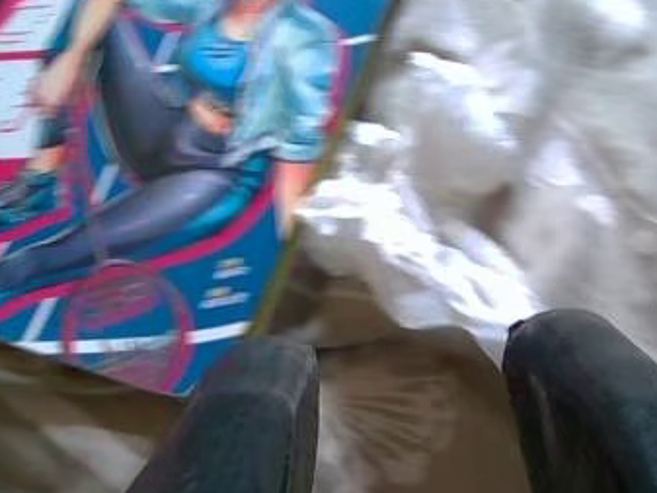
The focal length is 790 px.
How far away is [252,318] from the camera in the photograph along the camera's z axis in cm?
25.7

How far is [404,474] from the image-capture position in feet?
0.85

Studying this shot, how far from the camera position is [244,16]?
308 mm

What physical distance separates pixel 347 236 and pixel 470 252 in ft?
0.13

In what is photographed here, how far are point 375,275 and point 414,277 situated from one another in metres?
0.01

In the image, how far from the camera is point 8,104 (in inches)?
12.18

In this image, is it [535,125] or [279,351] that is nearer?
[279,351]

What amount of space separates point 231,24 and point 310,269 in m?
0.11

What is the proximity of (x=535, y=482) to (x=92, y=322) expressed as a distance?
20.8 cm

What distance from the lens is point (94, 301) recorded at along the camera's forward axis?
0.27m

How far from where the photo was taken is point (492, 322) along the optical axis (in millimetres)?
241

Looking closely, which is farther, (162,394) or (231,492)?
(162,394)

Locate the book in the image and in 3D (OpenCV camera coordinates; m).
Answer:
[145,117], at (-0.067, -0.046, 0.298)

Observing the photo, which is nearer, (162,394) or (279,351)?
(279,351)

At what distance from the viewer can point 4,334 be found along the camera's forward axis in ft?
0.90

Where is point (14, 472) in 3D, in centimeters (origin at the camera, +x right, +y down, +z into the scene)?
(-11.4, 8.3, 28.9)

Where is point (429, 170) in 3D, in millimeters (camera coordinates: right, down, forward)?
(35, -26, 271)

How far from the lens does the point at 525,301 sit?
0.817ft
